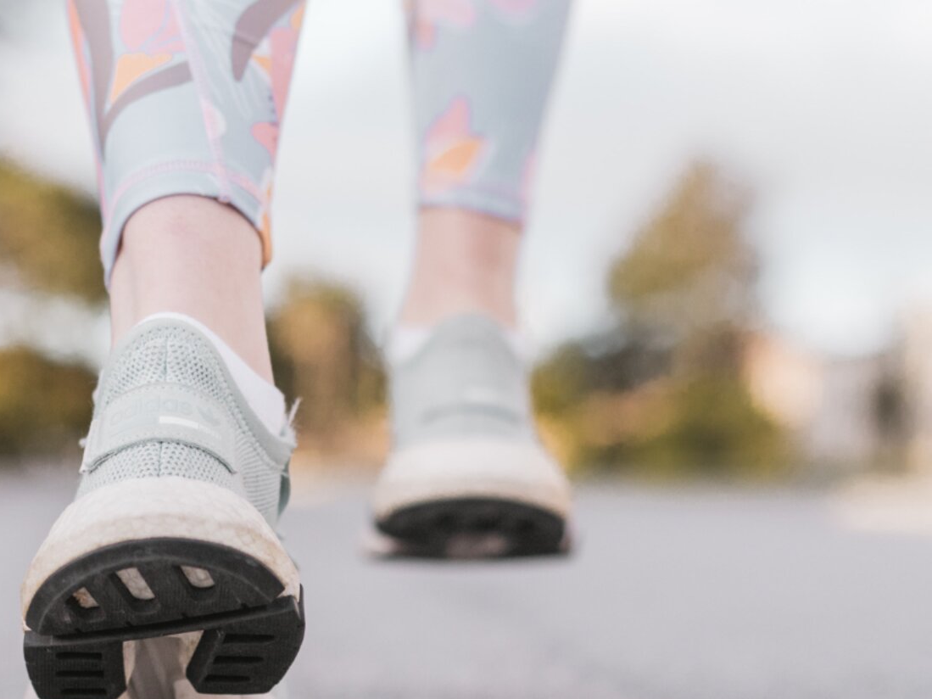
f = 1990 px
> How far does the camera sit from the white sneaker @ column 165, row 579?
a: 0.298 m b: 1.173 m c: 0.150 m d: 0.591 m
d
